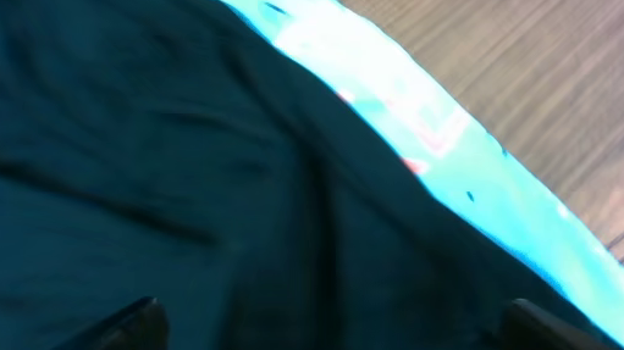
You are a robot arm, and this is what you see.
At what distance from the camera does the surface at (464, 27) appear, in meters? approx. 0.219m
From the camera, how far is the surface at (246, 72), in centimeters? approx. 22.2cm
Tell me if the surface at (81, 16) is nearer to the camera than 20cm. no
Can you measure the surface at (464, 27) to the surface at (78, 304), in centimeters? approx. 25.5cm
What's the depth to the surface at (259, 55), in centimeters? approx. 22.4cm
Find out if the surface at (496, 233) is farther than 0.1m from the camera yes
